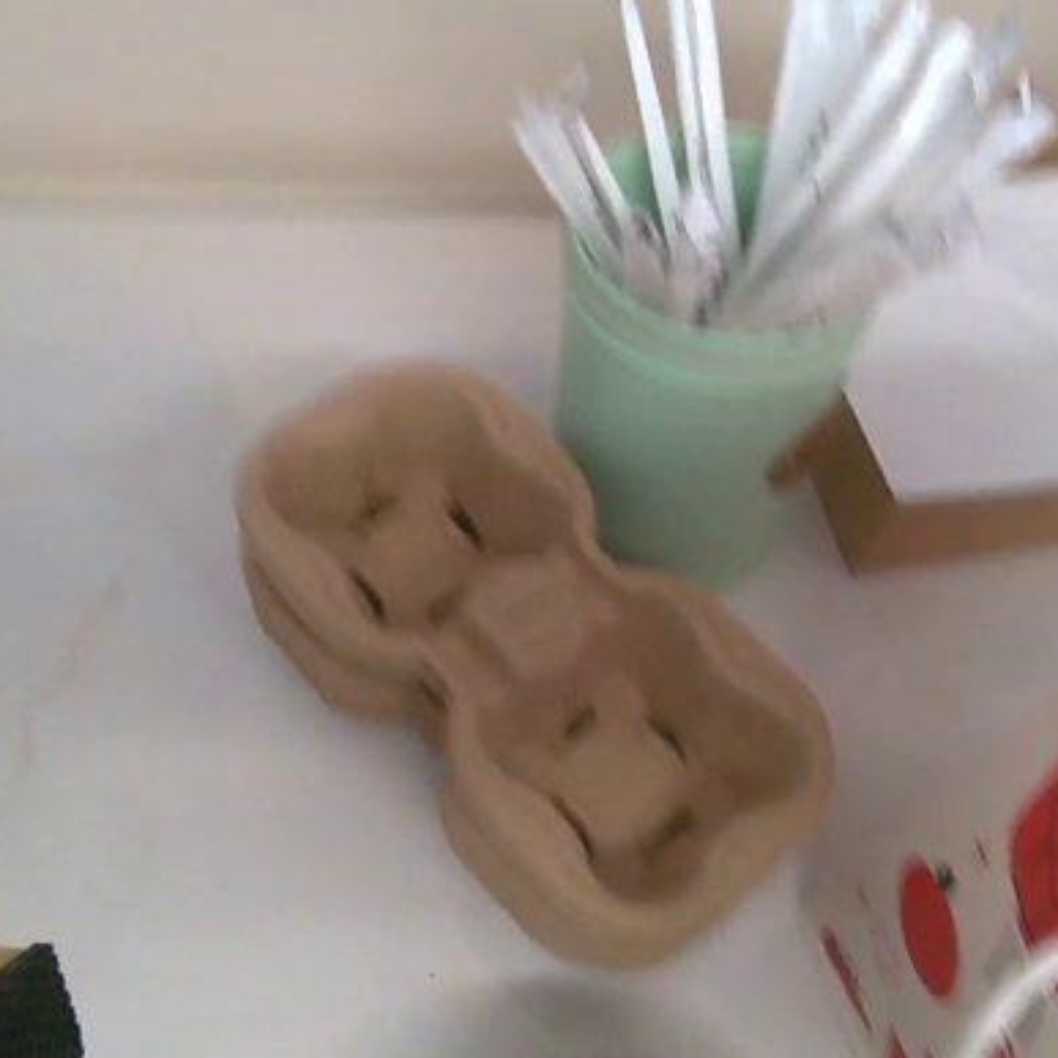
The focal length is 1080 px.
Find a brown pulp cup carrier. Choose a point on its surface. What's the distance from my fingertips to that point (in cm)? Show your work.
Where the fingertips would meet: at (596, 1000), depth: about 9.4 cm
Brown pulp cup carrier: at (523, 671), depth: about 33.1 cm
Forward = object depth - fingertip depth = 33.1 - 9.4 = 23.7 cm
Right of the fingertips: about -1.8 cm
Down from the fingertips: about -1.3 cm
Total distance = sqrt(forward^2 + right^2 + down^2) = sqrt(23.7^2 + (-1.8)^2 + (-1.3)^2) = 23.8 cm
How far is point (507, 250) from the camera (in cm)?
55.3
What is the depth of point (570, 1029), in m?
0.364
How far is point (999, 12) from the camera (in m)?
0.520
